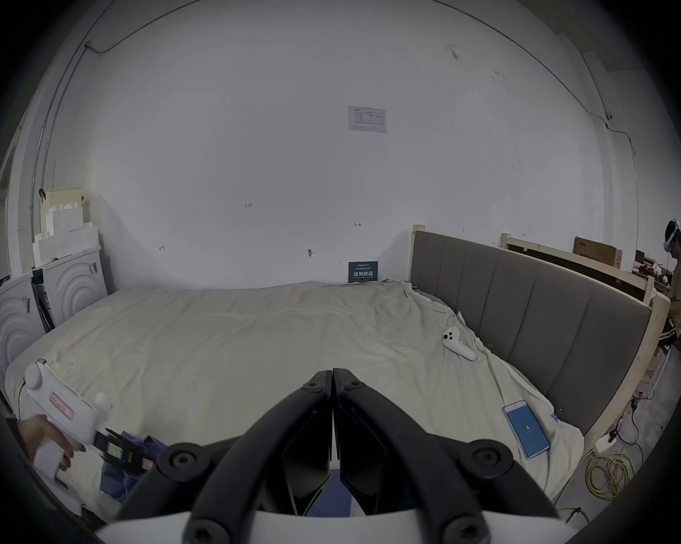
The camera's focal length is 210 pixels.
Judge whether pixel column 388, row 156 lies more than 590 millimetres away from the camera.
A) No
B) Yes
B)
I need to know which of pixel column 300, row 180 and pixel column 506, row 368 is farther from the camera.
A) pixel column 300, row 180
B) pixel column 506, row 368
A)
Need the closer of pixel column 388, row 177 and pixel column 227, row 409 to the camera.
A) pixel column 227, row 409
B) pixel column 388, row 177
A)
What is the depth value of pixel column 295, row 223?
A) 1141 millimetres
B) 760 millimetres
C) 1712 millimetres
A)
Work out how far pixel column 506, row 368 is from pixel column 227, row 409.
A) 682 millimetres
B) 1255 millimetres
A)
